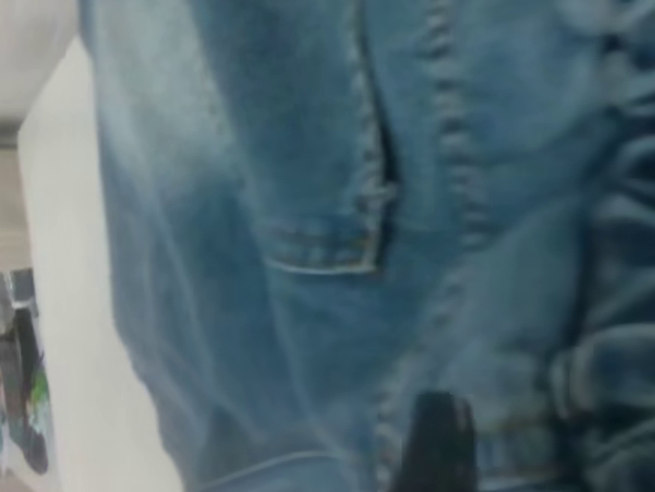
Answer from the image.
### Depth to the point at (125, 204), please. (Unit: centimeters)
It's 41.3cm away.

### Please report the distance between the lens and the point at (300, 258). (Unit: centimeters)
It's 24.6cm away.

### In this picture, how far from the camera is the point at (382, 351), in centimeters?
Roughly 21.2cm.

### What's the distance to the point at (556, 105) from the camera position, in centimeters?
Estimated at 15.1cm.

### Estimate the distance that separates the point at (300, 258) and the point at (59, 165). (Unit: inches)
Close to 21.6in.

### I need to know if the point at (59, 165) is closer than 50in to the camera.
Yes

